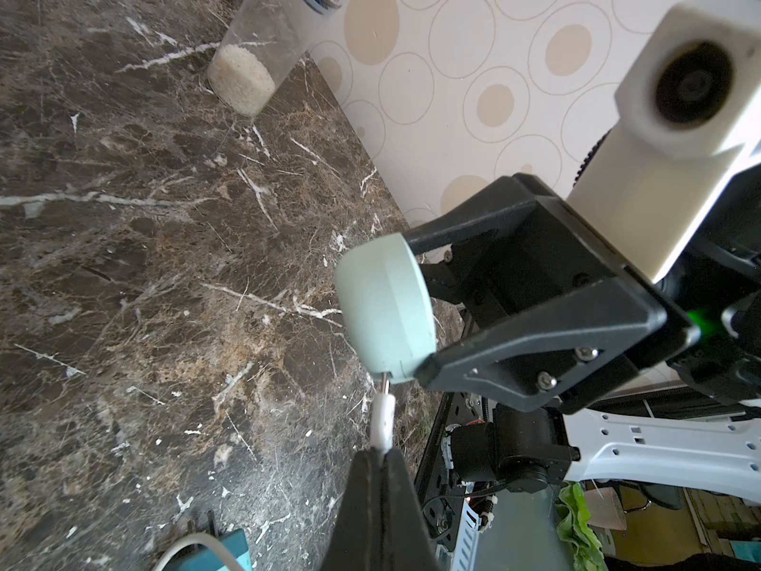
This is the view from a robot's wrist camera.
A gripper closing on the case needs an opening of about 3 centimetres.
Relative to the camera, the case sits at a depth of 10 centimetres.
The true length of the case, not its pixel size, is 5 centimetres.
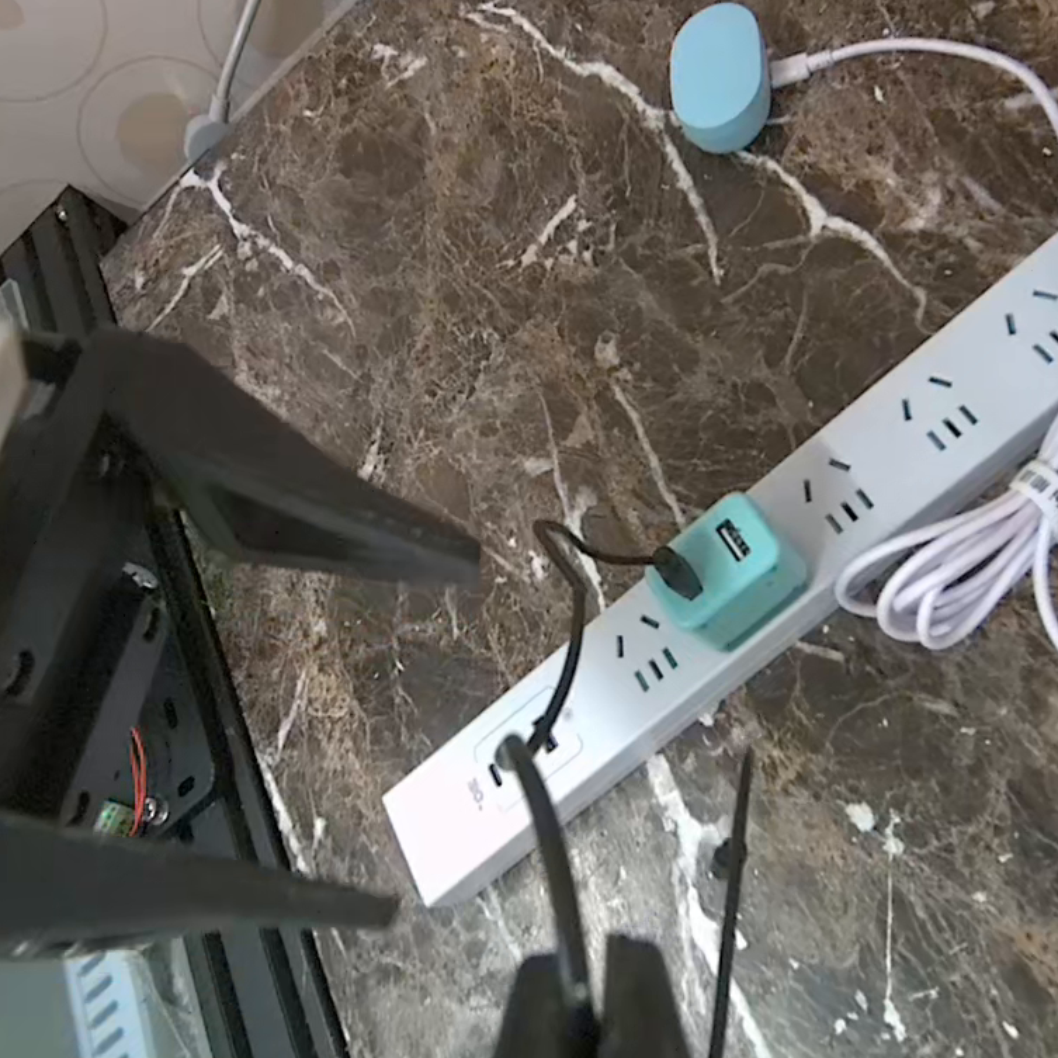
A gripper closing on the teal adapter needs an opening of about 4 centimetres.
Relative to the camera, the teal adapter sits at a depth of 28 centimetres.
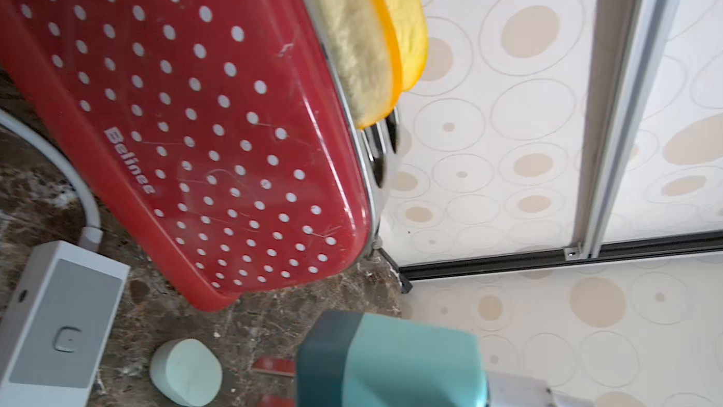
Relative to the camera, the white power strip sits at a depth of 18 centimetres.
